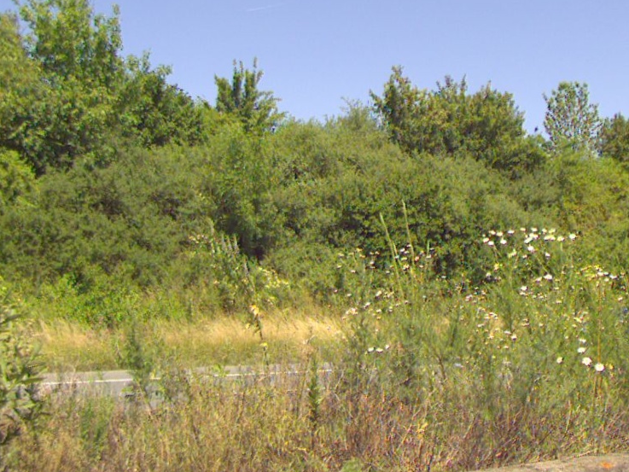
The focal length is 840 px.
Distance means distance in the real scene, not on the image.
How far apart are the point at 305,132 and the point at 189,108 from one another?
6585 millimetres

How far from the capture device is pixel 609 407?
3.89 meters

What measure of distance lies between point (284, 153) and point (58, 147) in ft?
28.8

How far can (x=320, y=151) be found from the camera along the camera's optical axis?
32.3 m

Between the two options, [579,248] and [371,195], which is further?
[579,248]

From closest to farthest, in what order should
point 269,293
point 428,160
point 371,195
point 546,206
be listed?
point 269,293 < point 371,195 < point 428,160 < point 546,206

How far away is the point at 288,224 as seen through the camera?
29709 millimetres

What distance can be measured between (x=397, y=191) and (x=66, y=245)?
11.7m

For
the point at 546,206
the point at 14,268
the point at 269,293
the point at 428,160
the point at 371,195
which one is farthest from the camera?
the point at 546,206

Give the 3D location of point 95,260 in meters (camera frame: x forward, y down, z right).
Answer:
(24.99, 0.70, -6.54)

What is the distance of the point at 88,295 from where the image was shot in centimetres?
2283

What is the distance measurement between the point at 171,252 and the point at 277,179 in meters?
6.16

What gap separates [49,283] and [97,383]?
20.7 meters

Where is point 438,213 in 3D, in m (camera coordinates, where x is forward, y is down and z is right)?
(30.20, -0.75, 4.44)

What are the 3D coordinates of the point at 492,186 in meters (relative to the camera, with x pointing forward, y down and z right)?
(35.61, -2.01, 7.51)

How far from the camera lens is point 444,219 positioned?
3034cm

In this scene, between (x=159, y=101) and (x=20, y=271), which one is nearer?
(x=20, y=271)

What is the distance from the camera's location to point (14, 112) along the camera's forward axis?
26690mm

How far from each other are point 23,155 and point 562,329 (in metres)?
25.0

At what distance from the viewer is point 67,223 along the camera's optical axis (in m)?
24.7

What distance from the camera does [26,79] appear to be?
27.5 metres

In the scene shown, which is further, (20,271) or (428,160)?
(428,160)

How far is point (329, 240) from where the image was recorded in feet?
98.7
